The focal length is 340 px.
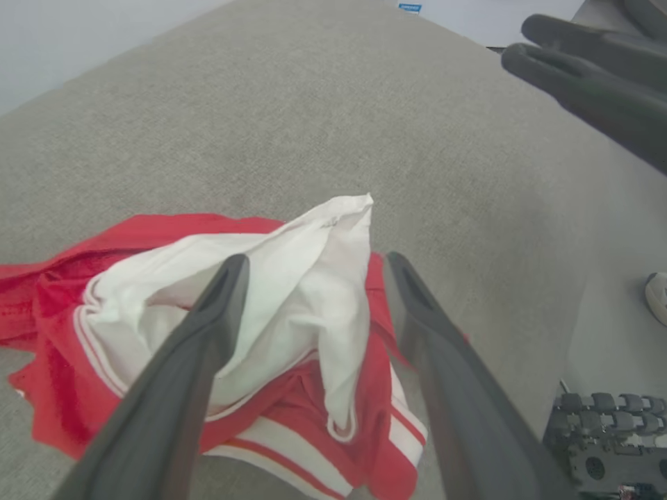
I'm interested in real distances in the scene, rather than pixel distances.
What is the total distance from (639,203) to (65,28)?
1.19 meters

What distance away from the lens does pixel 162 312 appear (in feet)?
0.40

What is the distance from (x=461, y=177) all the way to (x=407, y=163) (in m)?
0.05

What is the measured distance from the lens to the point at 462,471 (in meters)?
0.06

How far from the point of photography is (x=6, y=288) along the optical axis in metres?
0.15

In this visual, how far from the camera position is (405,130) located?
0.32 metres

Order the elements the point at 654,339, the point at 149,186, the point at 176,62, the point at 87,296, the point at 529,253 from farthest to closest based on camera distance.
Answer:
the point at 654,339, the point at 176,62, the point at 529,253, the point at 149,186, the point at 87,296

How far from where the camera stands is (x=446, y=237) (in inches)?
10.62

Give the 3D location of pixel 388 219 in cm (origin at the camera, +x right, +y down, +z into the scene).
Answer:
(4.3, -2.5, 26.5)

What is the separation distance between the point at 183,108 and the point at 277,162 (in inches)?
4.11

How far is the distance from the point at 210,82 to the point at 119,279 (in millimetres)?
258

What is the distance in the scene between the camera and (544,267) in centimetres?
28.0

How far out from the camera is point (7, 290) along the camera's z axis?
15.4cm

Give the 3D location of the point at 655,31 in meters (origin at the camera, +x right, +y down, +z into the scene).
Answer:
(1.475, -0.998, 1.439)

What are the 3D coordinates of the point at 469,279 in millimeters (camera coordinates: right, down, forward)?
(102, 22, 258)

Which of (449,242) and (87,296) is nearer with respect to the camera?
(87,296)

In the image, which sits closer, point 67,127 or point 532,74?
point 532,74

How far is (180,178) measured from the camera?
25.1 cm

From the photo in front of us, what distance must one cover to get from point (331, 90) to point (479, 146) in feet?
0.51

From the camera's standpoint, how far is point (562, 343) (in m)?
0.25

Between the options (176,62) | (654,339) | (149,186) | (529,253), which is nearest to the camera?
(149,186)

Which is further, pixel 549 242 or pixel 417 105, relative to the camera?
pixel 417 105

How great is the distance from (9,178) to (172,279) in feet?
0.75
